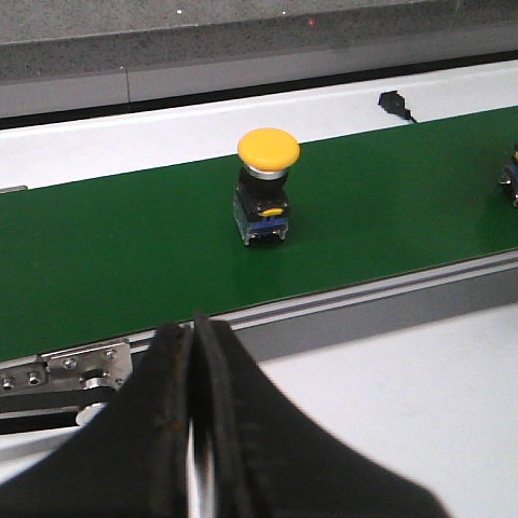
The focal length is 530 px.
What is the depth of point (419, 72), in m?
0.658
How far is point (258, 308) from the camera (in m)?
0.336
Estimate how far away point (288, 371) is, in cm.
38.0
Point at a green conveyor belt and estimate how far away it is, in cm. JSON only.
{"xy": [27, 272], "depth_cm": 35.4}
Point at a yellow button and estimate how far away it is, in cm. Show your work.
Pixel: (267, 148)
Endpoints: (237, 149), (299, 149)
Apparent size = 299 - 237 = 62 px
Actual size ≈ 3.6 cm
Depth = focal length × actual size / apparent size = 530 × 3.6 / 62 = 30.8 cm
